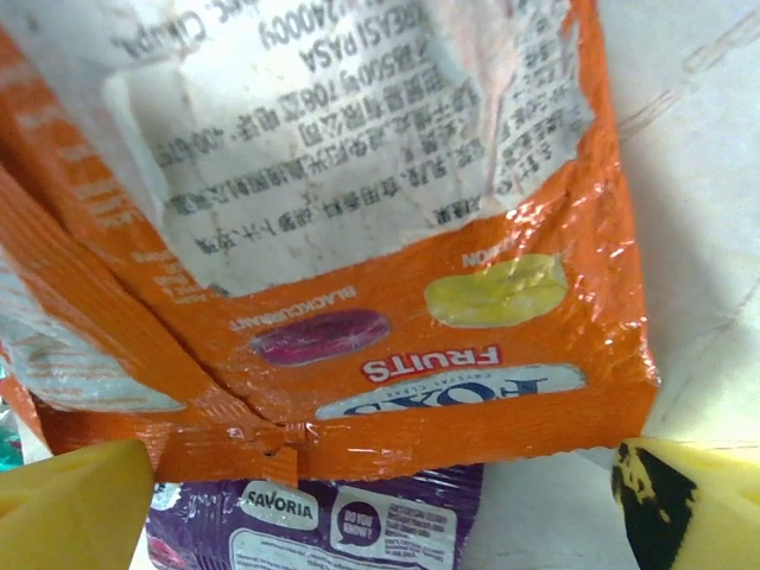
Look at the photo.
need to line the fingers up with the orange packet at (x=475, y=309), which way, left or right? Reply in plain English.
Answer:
To reach the orange packet at (x=475, y=309), the hand has to go right.
